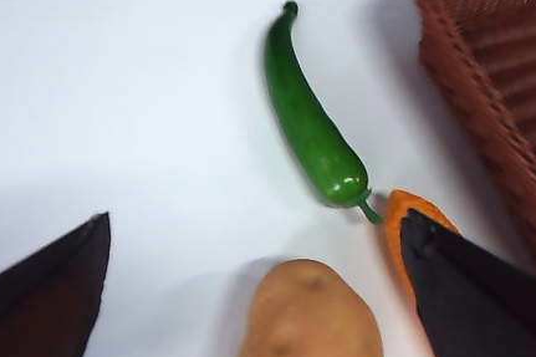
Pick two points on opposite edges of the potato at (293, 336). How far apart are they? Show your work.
Actual size ≈ 6.2 cm
Endpoints: (244, 336), (381, 336)
Size in pixels = 381 - 244 = 137 px
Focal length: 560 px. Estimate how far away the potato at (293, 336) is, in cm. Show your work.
Depth = focal length * actual size / size in pixels = 560 * 6.2 / 137 = 25.3 cm
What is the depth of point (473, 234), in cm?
38.4
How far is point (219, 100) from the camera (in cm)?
37.0
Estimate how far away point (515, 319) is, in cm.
8.6
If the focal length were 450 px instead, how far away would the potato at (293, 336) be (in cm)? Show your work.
Depth = focal length * actual size / size in pixels = 450 * 6.2 / 137 = 20.4 cm
